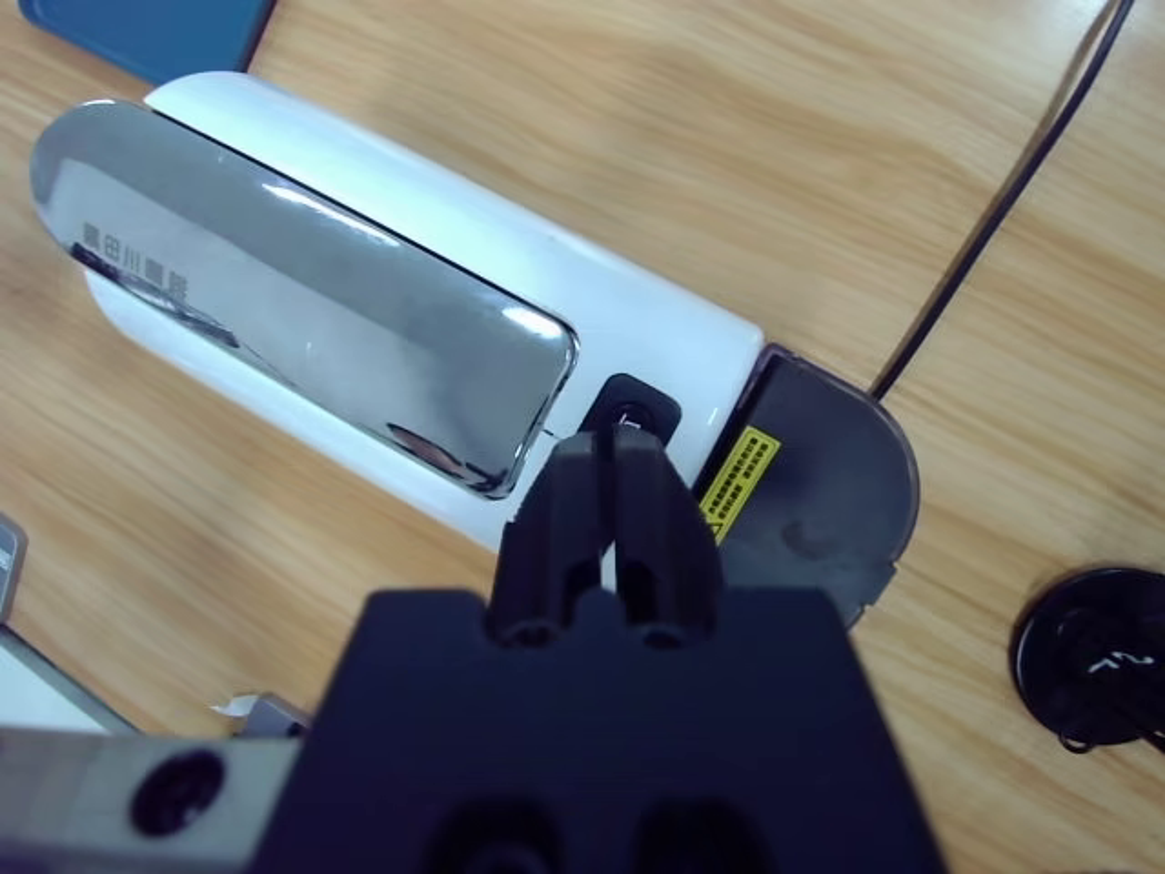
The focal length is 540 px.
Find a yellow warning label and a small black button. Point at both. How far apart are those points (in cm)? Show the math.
Yellow warning label: pixel (754, 450), depth ≈ 17.9 cm
Small black button: pixel (628, 401), depth ≈ 13.1 cm
Difference in the image plane ≈ 4.6 cm
Depth difference = 17.9 − 13.1 = 4.8 cm
Total distance = √(difference in the image plane² + depth difference²) = √(4.6² + 4.8²) = 6.6 cm
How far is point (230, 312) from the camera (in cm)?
14.5
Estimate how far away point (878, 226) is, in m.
0.317
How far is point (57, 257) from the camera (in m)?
0.415
